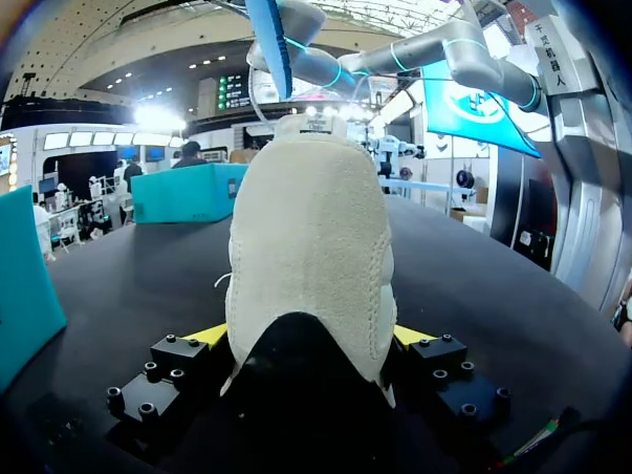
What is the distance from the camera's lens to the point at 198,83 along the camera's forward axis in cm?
468.1

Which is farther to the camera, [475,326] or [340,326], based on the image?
[475,326]

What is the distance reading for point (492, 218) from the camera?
4.905 feet

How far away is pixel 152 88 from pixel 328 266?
6.923 m

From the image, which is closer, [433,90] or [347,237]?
[347,237]

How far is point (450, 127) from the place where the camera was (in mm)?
1156

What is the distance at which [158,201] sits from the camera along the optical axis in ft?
1.556

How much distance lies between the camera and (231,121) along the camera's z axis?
5421 millimetres

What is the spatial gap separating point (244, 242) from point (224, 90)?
6.822 metres

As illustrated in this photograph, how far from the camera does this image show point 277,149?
76mm

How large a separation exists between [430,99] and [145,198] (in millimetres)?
1647

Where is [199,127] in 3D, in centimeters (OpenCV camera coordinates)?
(-338.4, -324.2, 528.9)

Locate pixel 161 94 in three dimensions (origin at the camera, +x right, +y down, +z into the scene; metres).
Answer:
(-4.196, -3.962, 4.044)

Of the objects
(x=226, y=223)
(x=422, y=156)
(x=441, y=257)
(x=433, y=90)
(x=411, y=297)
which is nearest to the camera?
(x=411, y=297)

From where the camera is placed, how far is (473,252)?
317mm

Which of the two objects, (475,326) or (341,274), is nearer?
(341,274)

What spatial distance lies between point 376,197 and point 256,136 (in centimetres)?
646.9

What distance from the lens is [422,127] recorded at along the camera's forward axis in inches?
166.47

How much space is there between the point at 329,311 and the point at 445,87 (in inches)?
67.15

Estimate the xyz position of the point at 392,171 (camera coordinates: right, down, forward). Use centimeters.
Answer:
(116.7, -99.9, 314.1)

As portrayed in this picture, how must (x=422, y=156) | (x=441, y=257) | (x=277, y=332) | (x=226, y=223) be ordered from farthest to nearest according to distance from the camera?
1. (x=422, y=156)
2. (x=226, y=223)
3. (x=441, y=257)
4. (x=277, y=332)

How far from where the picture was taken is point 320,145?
0.243 ft

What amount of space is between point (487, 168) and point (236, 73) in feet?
20.861
